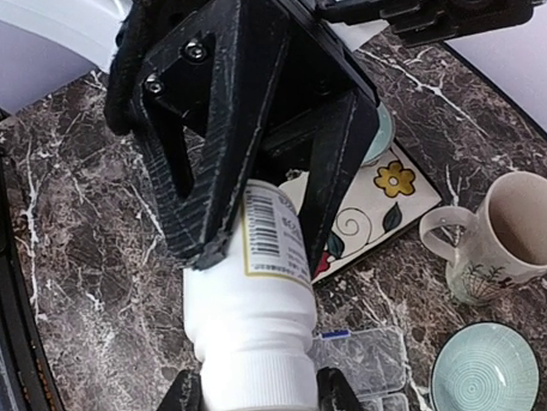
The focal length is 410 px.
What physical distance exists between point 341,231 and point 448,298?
0.459 ft

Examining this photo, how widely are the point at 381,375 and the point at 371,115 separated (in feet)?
1.026

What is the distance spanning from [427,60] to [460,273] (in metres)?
0.362

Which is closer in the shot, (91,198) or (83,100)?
(91,198)

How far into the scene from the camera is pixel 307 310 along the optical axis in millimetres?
97

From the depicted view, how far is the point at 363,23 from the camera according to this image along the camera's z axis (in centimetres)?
14.8

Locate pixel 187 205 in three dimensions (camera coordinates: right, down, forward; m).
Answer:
(-0.022, 0.000, 0.105)

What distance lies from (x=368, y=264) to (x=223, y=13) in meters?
0.366

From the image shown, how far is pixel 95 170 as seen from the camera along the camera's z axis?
0.517 meters

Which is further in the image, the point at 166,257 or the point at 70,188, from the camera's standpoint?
the point at 70,188

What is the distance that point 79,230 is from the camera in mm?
473

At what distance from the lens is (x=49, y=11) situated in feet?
0.660

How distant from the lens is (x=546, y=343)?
1.220 ft

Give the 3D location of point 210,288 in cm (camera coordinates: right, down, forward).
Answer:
(-1.5, 2.0, 9.7)

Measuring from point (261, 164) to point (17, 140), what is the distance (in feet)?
1.852

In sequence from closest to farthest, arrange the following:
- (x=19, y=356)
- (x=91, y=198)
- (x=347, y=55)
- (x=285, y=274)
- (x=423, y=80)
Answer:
(x=285, y=274)
(x=347, y=55)
(x=19, y=356)
(x=91, y=198)
(x=423, y=80)

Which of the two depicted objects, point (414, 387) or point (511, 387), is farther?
point (414, 387)

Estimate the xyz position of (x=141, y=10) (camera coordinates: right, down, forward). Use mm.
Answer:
(-29, -43, 81)

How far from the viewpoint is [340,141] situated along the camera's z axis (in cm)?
13.6

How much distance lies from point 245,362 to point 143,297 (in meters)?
0.377

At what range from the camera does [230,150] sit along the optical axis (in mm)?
101

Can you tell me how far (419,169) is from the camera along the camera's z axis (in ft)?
1.539

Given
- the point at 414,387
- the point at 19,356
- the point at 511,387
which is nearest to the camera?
the point at 511,387
